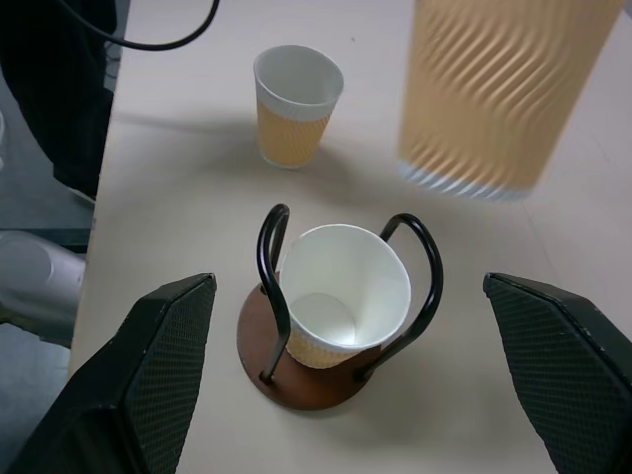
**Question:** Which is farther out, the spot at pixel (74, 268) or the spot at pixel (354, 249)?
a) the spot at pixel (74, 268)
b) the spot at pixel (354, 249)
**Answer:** a)

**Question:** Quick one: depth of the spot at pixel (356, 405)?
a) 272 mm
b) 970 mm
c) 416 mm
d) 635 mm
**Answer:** a)

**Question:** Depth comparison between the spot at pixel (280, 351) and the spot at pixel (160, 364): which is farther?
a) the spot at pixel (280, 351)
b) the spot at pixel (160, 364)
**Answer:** a)

